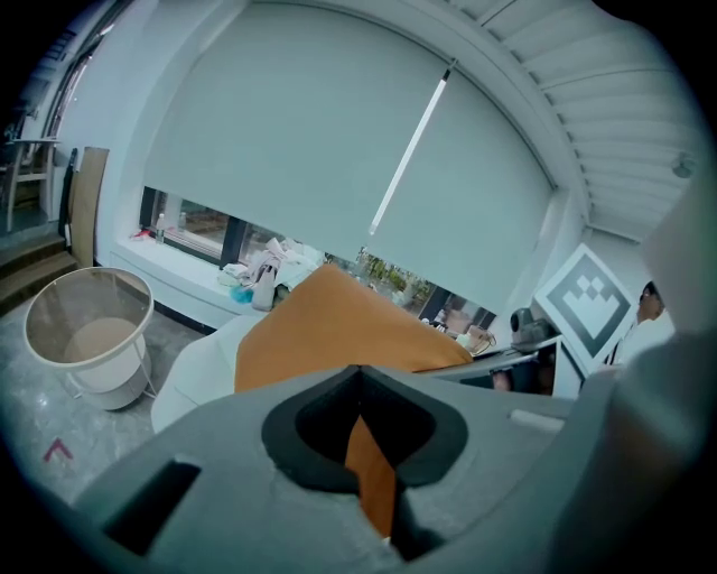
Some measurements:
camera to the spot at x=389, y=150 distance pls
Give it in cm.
I'd say 86 centimeters.
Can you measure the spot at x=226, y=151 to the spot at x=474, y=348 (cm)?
Just about 268 centimeters.
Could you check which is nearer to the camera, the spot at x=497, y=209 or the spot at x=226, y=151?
The spot at x=226, y=151 is closer to the camera.
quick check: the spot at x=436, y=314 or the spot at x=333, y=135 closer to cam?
The spot at x=333, y=135 is closer.
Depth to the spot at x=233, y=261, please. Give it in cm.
Roughly 103 centimeters from the viewpoint.
